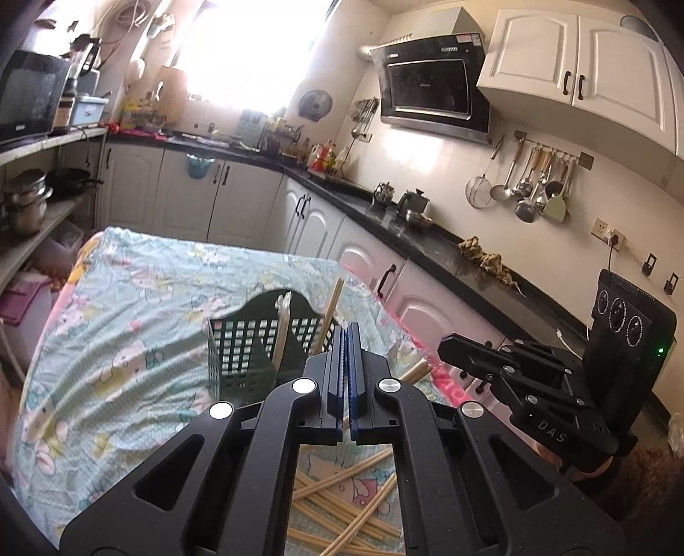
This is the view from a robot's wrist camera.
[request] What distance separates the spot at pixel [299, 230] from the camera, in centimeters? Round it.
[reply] Around 142cm.
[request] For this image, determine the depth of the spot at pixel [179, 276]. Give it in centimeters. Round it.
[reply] Maybe 49cm.
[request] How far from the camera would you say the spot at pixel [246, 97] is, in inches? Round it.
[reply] About 68in.
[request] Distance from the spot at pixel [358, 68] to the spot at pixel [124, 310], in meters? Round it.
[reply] Roughly 2.59m in a straight line.
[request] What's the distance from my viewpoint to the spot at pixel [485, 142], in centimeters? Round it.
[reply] Approximately 104cm.
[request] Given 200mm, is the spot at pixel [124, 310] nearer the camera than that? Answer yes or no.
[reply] No.
